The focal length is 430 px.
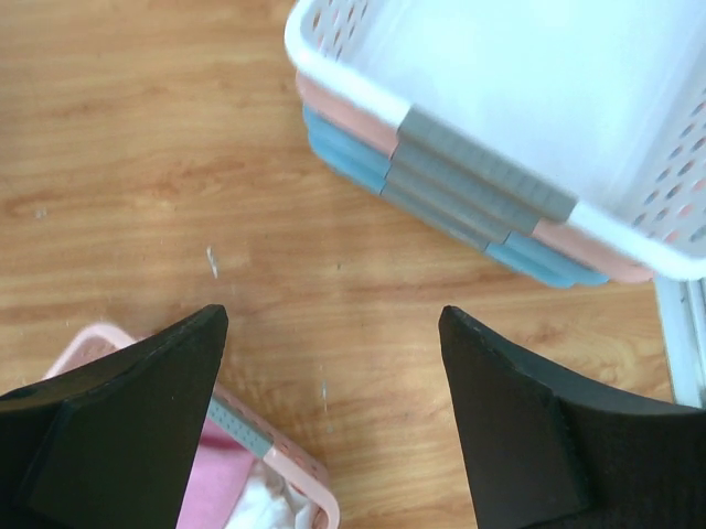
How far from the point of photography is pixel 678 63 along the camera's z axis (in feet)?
0.867

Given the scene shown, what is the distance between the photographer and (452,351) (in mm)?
134

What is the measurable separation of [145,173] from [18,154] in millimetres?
114

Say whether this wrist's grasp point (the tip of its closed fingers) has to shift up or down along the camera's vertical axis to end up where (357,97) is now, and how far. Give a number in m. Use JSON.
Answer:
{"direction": "up", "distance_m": 0.089}

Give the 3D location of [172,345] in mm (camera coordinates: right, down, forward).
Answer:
(-44, 21, 107)

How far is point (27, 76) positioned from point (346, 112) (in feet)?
1.138

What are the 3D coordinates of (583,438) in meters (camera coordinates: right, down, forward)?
(0.033, 0.025, 0.061)

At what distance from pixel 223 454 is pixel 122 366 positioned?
0.238 m

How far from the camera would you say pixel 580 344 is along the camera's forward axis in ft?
1.181

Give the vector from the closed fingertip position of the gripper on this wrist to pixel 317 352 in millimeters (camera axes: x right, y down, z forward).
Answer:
(-21, 56, 210)

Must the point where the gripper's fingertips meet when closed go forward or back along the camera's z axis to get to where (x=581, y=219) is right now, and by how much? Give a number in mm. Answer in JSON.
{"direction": "forward", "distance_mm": 28}

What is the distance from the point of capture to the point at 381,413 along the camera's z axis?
355 mm

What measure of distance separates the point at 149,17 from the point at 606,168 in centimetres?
39.5

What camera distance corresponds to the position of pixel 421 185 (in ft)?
0.803

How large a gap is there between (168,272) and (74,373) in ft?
0.961

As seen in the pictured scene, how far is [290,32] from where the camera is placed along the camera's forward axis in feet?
0.587

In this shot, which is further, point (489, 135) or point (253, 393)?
point (253, 393)

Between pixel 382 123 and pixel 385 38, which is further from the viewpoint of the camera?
pixel 385 38

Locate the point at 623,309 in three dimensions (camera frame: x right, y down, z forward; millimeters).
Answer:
(234, 41, 363)

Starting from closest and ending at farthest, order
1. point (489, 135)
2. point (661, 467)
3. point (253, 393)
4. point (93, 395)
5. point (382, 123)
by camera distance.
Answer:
point (661, 467) → point (93, 395) → point (382, 123) → point (489, 135) → point (253, 393)

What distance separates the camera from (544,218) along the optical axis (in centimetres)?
18.7

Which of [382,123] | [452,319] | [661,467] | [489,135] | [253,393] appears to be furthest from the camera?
[253,393]

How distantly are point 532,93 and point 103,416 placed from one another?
0.914ft

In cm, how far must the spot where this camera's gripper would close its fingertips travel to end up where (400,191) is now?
15.1

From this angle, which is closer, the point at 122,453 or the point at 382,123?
the point at 122,453

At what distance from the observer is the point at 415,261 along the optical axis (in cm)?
36.6

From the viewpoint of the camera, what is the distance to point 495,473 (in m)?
0.096
